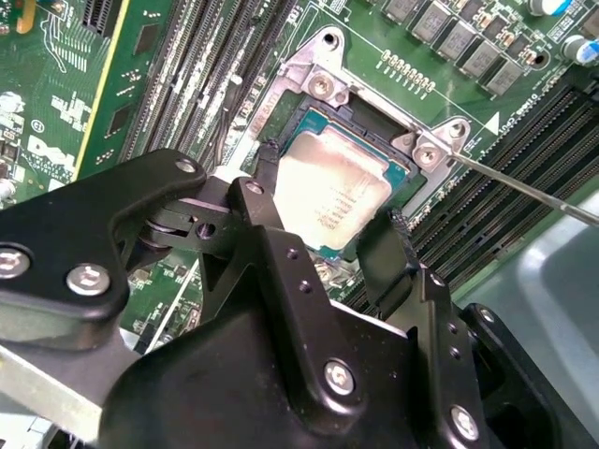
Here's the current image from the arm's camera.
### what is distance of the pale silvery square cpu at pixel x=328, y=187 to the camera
14.3 centimeters

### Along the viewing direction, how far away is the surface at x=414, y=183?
14.9 centimeters

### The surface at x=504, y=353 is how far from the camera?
10.0 centimeters

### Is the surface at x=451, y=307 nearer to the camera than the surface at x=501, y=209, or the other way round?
The surface at x=451, y=307

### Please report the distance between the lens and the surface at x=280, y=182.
14.4 centimeters

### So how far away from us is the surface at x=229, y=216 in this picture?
10.7 centimeters

